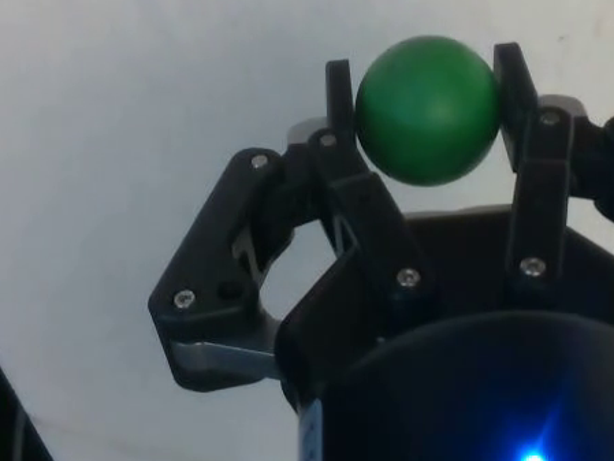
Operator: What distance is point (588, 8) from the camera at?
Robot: 39.2 cm or so.
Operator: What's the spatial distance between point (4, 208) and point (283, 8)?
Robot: It's about 21.8 cm.
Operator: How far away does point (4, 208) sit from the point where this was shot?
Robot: The camera is 50.5 cm from point (4, 208).
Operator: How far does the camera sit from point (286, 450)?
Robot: The camera is 62.3 cm from point (286, 450).
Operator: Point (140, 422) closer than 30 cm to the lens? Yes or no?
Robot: No
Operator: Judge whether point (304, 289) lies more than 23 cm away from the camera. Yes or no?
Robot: Yes
